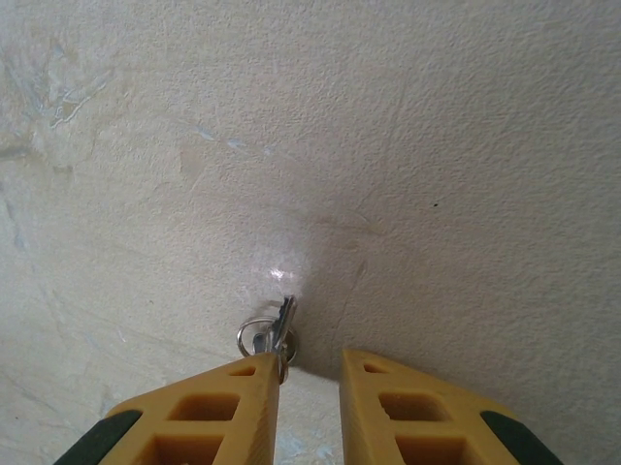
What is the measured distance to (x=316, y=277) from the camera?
3.47 inches

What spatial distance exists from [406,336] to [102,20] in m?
0.102

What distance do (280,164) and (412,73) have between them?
1.26 inches

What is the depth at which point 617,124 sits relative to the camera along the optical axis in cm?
5.7

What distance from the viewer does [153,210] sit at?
10.3cm

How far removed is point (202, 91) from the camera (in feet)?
0.279

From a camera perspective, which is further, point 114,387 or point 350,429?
point 114,387

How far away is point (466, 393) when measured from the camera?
0.070m

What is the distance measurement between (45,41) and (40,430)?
0.590ft

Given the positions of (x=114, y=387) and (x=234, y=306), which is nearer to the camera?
(x=234, y=306)

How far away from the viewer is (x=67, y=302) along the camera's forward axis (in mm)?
137

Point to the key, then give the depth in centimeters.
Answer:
[277,329], 9.5 centimeters

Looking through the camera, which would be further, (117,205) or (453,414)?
(117,205)

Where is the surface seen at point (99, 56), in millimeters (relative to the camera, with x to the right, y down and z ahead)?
(-52, -43, 94)

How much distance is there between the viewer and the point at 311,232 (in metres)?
0.085

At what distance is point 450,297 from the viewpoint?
0.076 m

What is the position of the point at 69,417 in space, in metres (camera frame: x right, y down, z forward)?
(-0.105, 0.082, 0.166)
